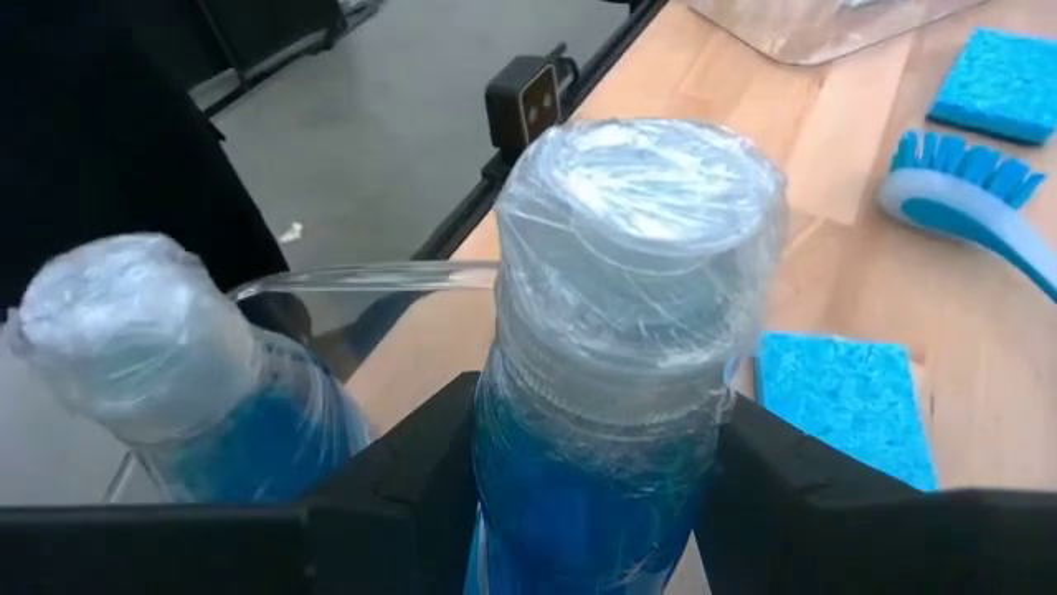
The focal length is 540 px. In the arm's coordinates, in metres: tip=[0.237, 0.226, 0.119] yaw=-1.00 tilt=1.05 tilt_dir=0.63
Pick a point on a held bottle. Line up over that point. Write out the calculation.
Held bottle: at (615, 346)
Where the gripper would land: (575, 391)
Error right in the image ≈ 0.006 m
Error up in the image ≈ -0.015 m (measured in the arm's xy plane; from this camera angle, the point appears above the landing spot)
Image right, in the arm's axes = (cos(yaw), sin(yaw)) = (cos(-1.00), sin(-1.00)) = (0.540, -0.841)
Image up, in the arm's axes = (-sin(yaw), cos(yaw)) = (0.841, 0.540)
Move = error right × image right + error up × image up = 0.006 × (0.540, -0.841) + (-0.015) × (0.841, 0.540) = (-0.009, -0.013) m
Goal = tip + move = (0.237, 0.226) + (-0.009, -0.013) = (0.228, 0.213) m
Distance to move = √((-0.009)² + (-0.013)²) = 0.016 m
Lined up before moving (within 0.02 m)? 0.016 < 0.02, so yes
